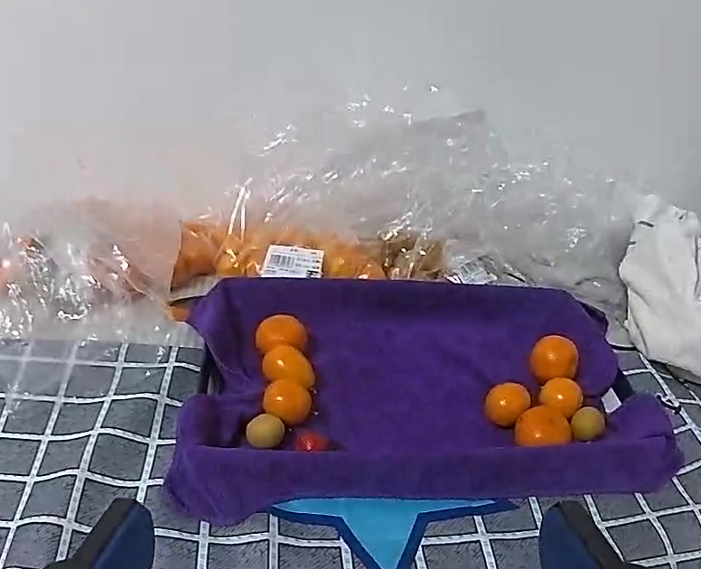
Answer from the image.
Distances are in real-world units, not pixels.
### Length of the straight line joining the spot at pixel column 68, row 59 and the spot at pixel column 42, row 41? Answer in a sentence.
The distance from the spot at pixel column 68, row 59 to the spot at pixel column 42, row 41 is 3.8 cm.

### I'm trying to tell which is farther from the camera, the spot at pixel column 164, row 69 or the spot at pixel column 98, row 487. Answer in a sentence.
Given the spot at pixel column 164, row 69 and the spot at pixel column 98, row 487, the farther one from the lens is the spot at pixel column 164, row 69.

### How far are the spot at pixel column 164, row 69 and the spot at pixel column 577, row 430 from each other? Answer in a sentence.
The distance from the spot at pixel column 164, row 69 to the spot at pixel column 577, row 430 is 52.0 cm.

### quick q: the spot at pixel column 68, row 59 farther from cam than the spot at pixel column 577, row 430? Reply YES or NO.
YES

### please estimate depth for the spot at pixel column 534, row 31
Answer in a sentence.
The picture puts the spot at pixel column 534, row 31 at a depth of 55.9 cm.

